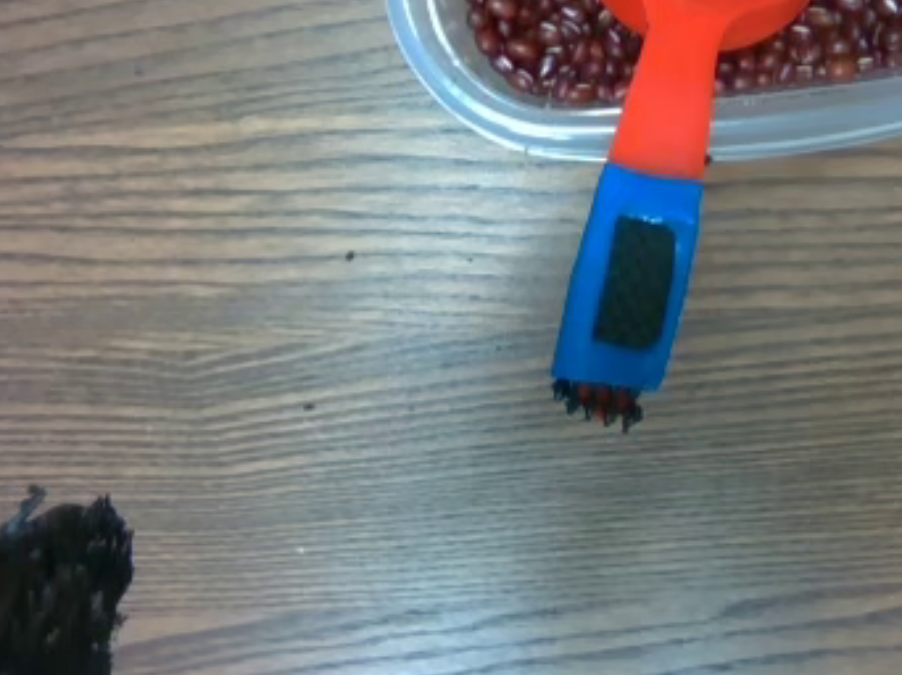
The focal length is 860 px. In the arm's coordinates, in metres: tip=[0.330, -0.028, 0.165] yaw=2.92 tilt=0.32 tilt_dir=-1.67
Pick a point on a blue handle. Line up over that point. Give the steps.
Blue handle: at (613, 344)
Where the gripper would land: (566, 374)
Error right in the picture ≈ 0.009 m
Error up in the picture ≈ 0.006 m
Picture right, in the arm's axes = (cos(yaw), sin(yaw)) = (cos(2.92), sin(2.92)) = (-0.976, 0.220)
Picture up, in the arm's axes = (-sin(yaw), cos(yaw)) = (-0.220, -0.976)
Move = error right · picture right + error up · picture up = 0.009 · (-0.976, 0.220) + 0.006 · (-0.220, -0.976) = (-0.010, -0.004) m
Target = tip + move = (0.330, -0.028) + (-0.010, -0.004) = (0.320, -0.032) m
Length of the move = √((-0.010)² + (-0.004)²) = 0.011 m
Lined up before the move (within 0.02 m)? 0.011 < 0.02, so yes
